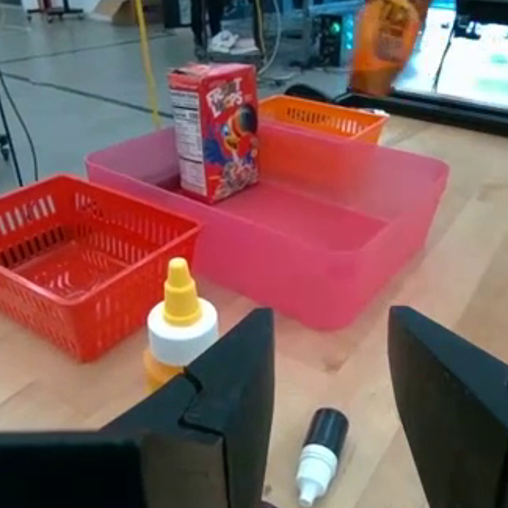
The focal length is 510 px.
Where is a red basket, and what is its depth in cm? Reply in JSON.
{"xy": [60, 251], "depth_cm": 40.4}
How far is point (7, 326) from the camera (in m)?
0.331
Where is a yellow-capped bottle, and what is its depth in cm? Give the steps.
Pixel: (185, 315)
Opposite edges: (147, 322), (217, 331)
Apparent size = √((217 - 147)² + (331 - 322)²) = 71 px
Actual size ≈ 2.7 cm
Depth = focal length · actual size / apparent size = 510 · 2.7 / 71 = 19.4 cm
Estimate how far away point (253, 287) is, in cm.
35.8
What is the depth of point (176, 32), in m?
5.686
